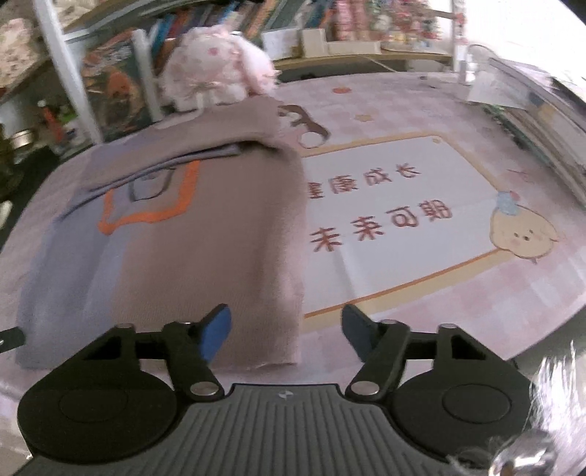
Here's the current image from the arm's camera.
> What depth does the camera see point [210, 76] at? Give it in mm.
Around 424 mm.
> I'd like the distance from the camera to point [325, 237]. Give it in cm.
Around 22.2 cm.
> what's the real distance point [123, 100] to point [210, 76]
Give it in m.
Around 0.202 m.
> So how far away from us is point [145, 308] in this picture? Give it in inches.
Around 7.6 in.
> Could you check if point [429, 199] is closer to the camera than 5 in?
No.
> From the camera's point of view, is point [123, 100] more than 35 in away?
No.
